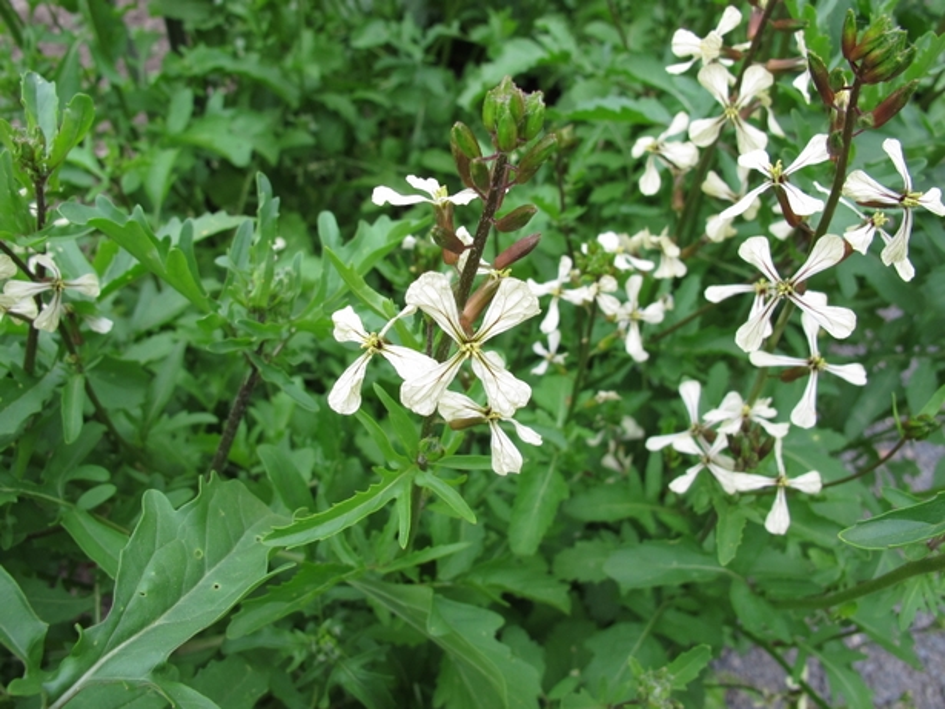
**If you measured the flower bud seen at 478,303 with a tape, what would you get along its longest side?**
0.5 inches

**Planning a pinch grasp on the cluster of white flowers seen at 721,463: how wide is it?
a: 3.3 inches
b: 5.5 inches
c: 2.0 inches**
c

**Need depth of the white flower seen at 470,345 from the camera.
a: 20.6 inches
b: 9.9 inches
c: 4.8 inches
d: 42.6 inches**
b

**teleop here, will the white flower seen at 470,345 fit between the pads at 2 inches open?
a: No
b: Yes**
b

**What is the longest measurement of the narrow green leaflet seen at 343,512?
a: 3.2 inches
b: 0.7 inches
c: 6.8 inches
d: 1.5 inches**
d

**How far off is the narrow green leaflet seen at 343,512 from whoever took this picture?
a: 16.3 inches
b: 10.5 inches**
b

